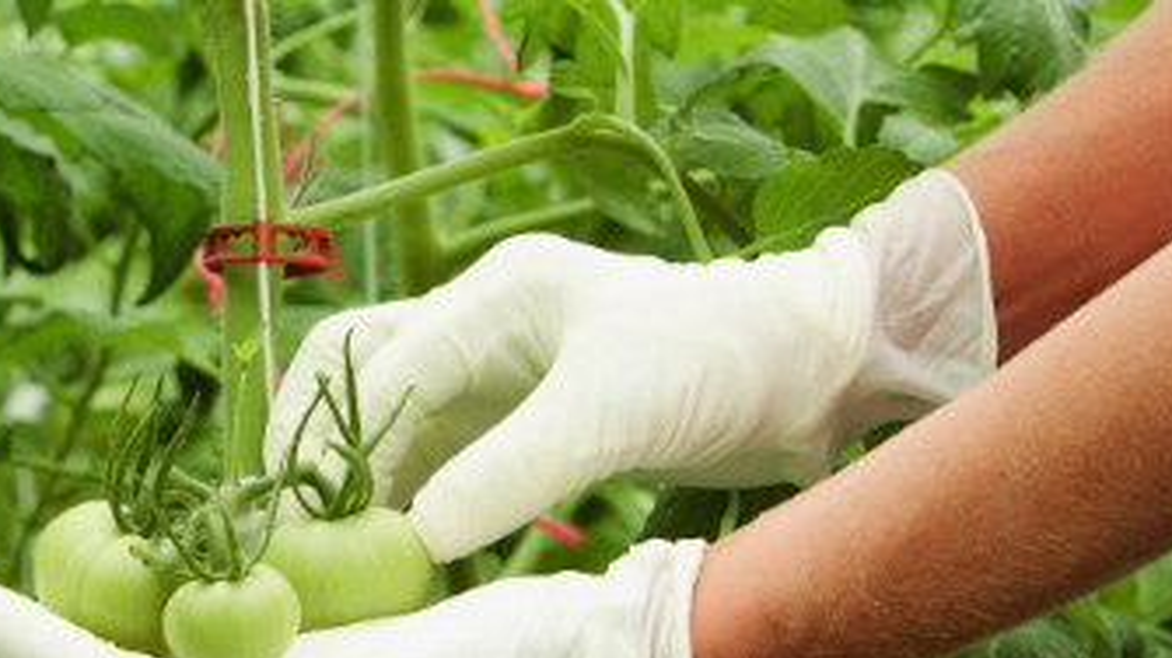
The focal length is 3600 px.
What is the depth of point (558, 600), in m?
0.987
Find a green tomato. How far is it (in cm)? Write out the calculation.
Position in the image: (351, 565)
Opposite edges: (271, 561), (428, 568)
Apparent size = √((428 - 271)² + (568 - 561)²) = 157 px
Physical size ≈ 4.4 cm
Depth = focal length × physical size / apparent size = 3600 × 4.4 / 157 = 100.9 cm
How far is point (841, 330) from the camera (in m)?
1.050
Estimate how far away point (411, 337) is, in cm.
107.7
